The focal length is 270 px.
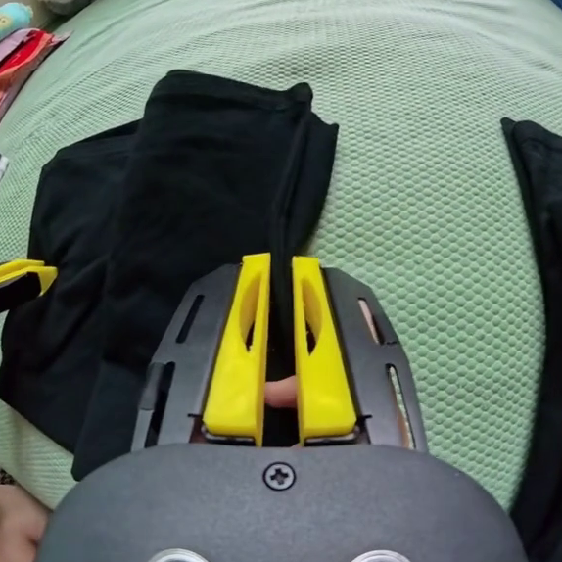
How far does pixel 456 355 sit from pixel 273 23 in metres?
0.502

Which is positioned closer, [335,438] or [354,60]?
[335,438]

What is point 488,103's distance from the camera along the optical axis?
0.718ft

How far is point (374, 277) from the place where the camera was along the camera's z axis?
194mm

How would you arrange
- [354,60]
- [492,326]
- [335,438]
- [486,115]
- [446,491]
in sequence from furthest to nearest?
1. [354,60]
2. [486,115]
3. [492,326]
4. [335,438]
5. [446,491]

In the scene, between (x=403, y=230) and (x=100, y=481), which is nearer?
(x=100, y=481)

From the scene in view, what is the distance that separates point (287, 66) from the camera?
27.4 centimetres

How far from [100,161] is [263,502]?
1.173 feet

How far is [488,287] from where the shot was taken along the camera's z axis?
0.578ft

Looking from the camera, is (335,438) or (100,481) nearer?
(100,481)

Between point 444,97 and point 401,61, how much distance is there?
0.082 metres

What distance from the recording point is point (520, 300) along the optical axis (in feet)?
0.554

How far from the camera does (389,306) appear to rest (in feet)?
0.612

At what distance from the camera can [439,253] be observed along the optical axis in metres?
0.189

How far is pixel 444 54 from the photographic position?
0.250m

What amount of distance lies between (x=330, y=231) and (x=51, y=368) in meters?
0.298

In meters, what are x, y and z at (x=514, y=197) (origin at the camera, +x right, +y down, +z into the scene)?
(0.214, -0.075, 0.188)

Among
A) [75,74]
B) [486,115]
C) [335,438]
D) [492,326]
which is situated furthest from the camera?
[75,74]

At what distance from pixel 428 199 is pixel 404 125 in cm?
8.9

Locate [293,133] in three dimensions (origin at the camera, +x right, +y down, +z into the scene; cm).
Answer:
(1.0, -13.2, 22.4)

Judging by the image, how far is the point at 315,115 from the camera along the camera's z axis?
23.5 centimetres

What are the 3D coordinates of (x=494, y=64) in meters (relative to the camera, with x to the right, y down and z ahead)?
(0.304, -0.305, 0.237)

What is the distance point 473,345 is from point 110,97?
548 millimetres
